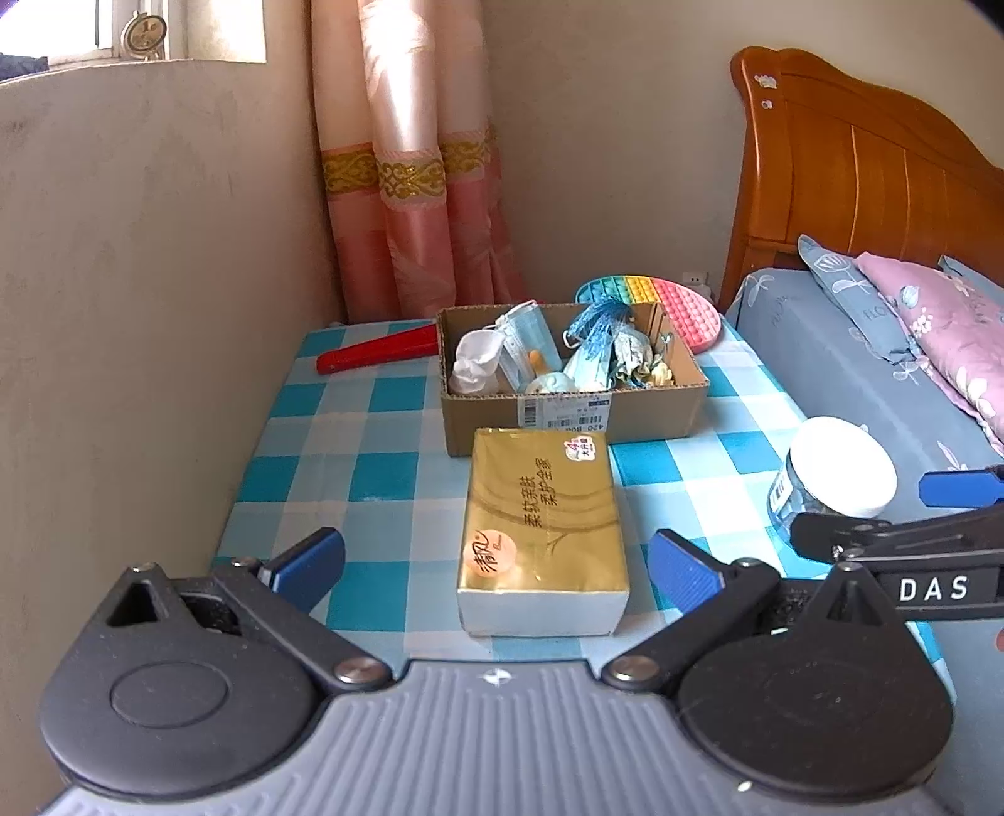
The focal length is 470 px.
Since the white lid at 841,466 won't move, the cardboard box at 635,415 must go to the right in the image to meet it.
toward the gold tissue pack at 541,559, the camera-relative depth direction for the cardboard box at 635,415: closer
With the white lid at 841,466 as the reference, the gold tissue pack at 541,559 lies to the left in the picture.
